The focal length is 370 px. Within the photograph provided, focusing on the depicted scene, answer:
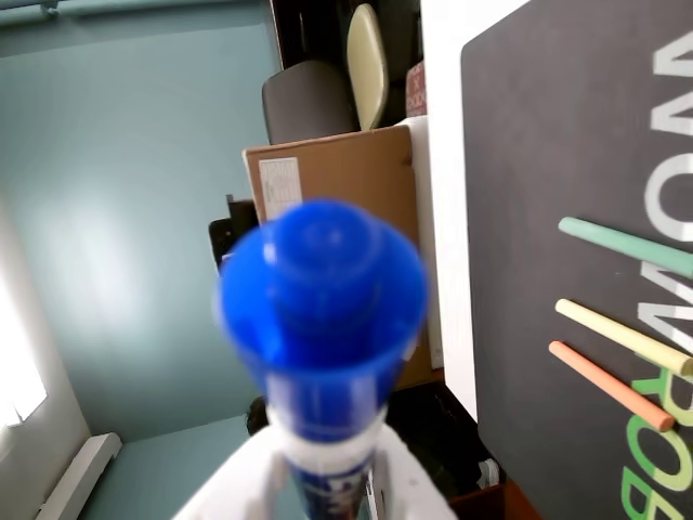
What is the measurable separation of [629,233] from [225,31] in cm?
246.7

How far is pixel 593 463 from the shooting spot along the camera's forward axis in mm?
248

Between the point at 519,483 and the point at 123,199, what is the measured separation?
8.214ft

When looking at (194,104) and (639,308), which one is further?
(194,104)

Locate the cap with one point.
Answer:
(323, 314)

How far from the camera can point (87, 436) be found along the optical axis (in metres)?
2.668

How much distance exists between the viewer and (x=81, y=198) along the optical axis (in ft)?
7.335

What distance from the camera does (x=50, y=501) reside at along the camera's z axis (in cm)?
219.0

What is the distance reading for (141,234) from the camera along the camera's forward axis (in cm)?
234.0

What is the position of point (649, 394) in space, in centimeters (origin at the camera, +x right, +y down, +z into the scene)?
(16.2, 6.9, 19.7)

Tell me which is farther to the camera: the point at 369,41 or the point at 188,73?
the point at 188,73

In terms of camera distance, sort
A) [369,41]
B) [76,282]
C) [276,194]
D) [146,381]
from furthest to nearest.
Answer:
1. [146,381]
2. [76,282]
3. [369,41]
4. [276,194]

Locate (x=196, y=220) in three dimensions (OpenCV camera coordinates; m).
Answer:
(-0.926, -0.283, 2.363)

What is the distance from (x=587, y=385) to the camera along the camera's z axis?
0.793 feet

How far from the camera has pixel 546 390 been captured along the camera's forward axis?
11.22 inches

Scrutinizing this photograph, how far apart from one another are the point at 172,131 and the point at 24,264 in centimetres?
123.6

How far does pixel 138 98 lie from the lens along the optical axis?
2138mm

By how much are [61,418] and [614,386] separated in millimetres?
3127
